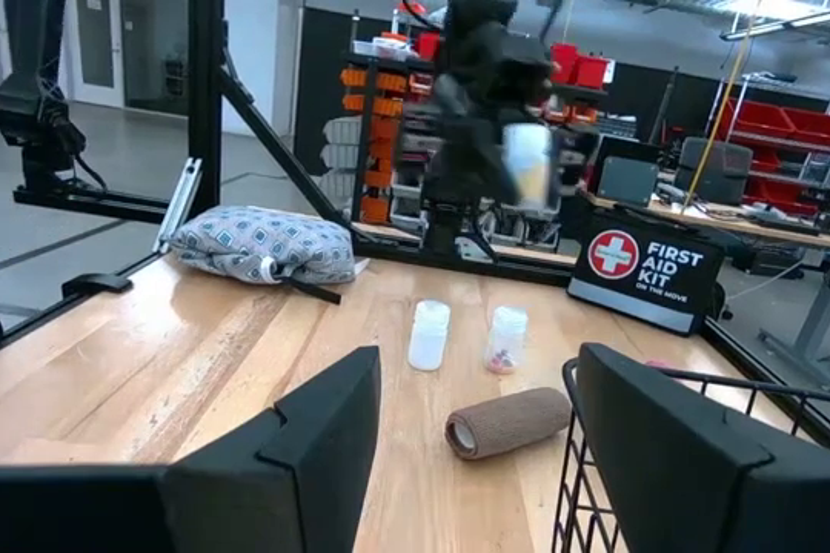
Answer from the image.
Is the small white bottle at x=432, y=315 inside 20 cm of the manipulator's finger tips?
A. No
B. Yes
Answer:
A
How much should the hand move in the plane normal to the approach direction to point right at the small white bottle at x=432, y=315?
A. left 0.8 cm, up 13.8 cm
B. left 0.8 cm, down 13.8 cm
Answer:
B
